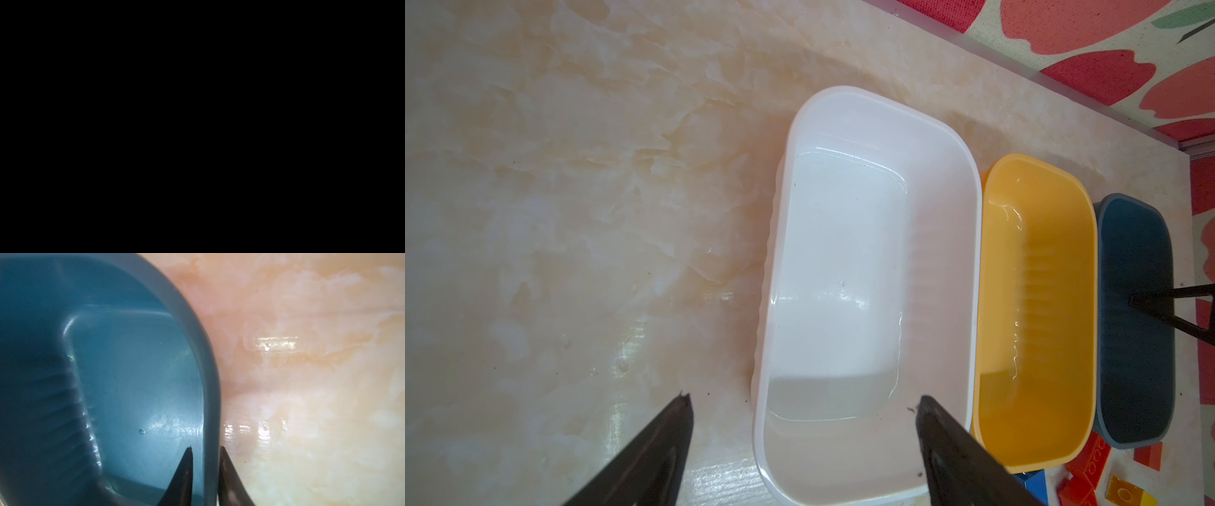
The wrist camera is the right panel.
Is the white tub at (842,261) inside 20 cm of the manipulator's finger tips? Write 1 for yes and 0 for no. 1
